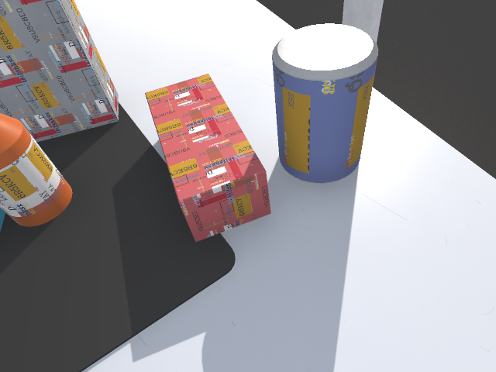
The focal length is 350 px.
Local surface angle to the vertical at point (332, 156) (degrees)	0
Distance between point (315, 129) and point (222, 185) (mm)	81
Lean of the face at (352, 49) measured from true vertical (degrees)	90
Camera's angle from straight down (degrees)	42
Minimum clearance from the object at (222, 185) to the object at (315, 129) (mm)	30
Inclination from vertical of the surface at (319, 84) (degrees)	1
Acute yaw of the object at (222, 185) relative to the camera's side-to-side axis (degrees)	69
